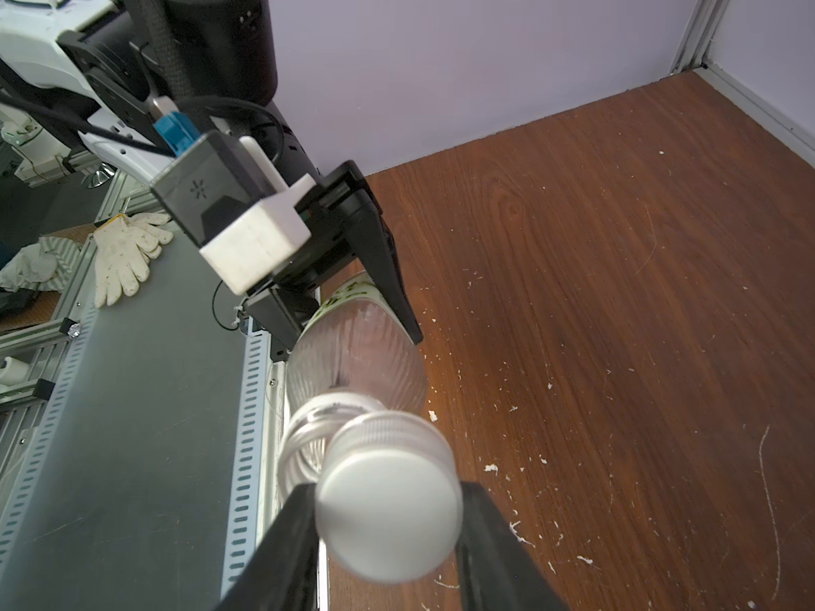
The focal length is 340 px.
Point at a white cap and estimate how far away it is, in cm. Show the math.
Location: (388, 489)
Edge pixels: (316, 497), (461, 497)
Size in the image = 461 - 316 = 145 px
Physical size ≈ 3.4 cm
Distance from the camera = focal length × physical size / size in the image = 340 × 3.4 / 145 = 8.0 cm
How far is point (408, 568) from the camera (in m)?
0.084
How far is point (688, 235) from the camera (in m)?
0.460
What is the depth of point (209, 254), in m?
0.122
